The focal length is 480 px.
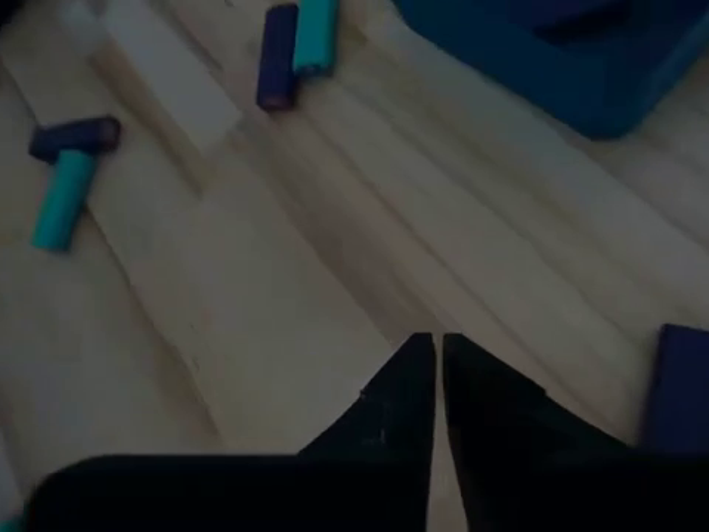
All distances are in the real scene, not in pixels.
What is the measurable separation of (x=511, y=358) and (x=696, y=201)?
118 millimetres

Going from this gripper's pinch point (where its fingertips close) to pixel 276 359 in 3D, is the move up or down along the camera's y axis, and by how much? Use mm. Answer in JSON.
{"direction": "down", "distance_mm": 35}

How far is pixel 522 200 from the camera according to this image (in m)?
0.253

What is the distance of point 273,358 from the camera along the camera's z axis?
0.931 ft

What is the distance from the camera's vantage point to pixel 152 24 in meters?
0.410

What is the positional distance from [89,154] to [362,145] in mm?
227

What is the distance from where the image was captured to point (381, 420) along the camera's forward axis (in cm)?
6.4

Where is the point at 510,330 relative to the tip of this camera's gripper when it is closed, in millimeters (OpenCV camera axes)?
(60, 13, 130)

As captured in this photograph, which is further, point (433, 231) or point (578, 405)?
point (433, 231)

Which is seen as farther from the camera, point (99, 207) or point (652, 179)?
point (99, 207)

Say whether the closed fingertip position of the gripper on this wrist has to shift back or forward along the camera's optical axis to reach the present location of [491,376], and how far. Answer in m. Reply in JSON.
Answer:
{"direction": "back", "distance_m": 0.029}

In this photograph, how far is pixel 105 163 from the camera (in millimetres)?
384

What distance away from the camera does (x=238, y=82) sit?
0.355m

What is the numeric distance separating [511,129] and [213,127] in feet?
0.686

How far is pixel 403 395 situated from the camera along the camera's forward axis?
7.2 centimetres

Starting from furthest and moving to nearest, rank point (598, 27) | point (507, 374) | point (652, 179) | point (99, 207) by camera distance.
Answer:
point (99, 207) → point (598, 27) → point (652, 179) → point (507, 374)

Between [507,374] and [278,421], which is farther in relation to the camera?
[278,421]

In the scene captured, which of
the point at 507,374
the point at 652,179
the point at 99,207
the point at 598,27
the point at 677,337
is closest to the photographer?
the point at 507,374

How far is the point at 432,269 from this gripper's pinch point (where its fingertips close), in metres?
0.157

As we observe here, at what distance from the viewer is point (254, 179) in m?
0.326

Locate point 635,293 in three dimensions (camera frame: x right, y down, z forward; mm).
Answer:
(135, 13, 220)

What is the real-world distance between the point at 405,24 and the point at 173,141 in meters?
0.186

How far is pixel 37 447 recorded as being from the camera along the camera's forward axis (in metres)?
0.333

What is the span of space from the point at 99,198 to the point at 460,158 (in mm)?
273

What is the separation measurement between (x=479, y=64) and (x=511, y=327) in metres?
0.151

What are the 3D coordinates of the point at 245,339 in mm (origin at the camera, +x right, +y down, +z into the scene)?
(-65, 44, 295)

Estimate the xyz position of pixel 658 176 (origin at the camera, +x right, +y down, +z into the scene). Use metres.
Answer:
(0.153, -0.045, 0.230)
